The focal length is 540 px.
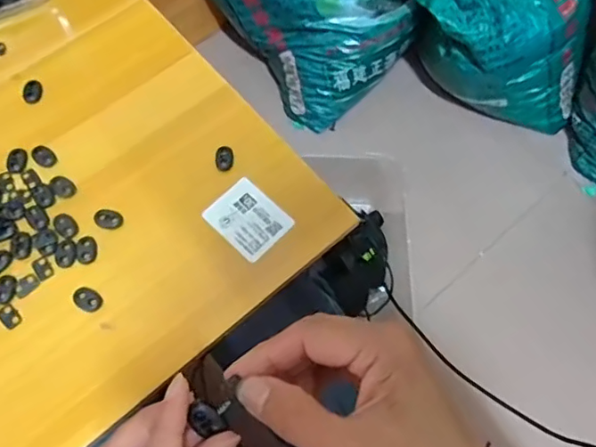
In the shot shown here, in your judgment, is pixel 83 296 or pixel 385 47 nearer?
pixel 83 296

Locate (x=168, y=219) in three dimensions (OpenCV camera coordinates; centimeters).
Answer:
(-10.3, -0.3, 42.8)

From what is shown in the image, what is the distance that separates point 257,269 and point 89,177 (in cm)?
15.6

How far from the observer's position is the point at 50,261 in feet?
1.34

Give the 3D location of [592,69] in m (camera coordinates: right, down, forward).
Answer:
(0.527, -0.275, 0.973)

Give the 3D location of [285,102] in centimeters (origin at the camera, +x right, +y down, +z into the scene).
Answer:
(-2.4, -23.4, 104.6)

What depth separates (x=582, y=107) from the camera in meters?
1.00

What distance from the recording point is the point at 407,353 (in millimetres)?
237

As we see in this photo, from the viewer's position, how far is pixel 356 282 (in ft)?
2.85

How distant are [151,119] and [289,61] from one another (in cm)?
56.4

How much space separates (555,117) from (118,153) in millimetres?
875

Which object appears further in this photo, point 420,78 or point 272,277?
point 420,78

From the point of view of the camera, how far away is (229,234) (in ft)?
1.40

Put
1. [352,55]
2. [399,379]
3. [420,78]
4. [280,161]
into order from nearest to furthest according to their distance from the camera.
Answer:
[399,379] < [280,161] < [352,55] < [420,78]

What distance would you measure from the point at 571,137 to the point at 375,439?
0.98 meters

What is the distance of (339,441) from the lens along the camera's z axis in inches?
8.92

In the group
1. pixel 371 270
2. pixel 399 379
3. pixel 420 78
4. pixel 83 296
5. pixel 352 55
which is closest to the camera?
pixel 399 379

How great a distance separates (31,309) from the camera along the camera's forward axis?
39.6 cm

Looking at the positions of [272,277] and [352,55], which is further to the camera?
[352,55]

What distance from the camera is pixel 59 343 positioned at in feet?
1.27

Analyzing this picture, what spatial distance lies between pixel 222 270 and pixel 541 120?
0.85 meters

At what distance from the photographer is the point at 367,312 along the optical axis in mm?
873

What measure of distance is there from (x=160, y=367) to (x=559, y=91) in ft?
2.89
